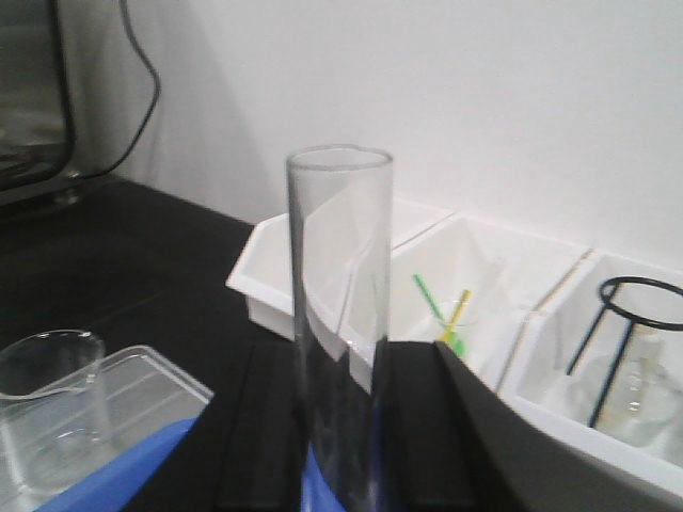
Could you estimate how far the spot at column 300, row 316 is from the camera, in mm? The camera is 99 mm from the spot at column 300, row 316.
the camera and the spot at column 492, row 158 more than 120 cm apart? Nope.
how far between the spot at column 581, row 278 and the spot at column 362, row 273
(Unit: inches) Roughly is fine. It's about 19 in.
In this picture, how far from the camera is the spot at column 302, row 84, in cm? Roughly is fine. Somewhere near 75 cm.
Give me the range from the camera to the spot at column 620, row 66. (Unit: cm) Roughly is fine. Roughly 50 cm from the viewpoint.
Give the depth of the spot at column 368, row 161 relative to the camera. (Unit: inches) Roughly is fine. Around 4 in.
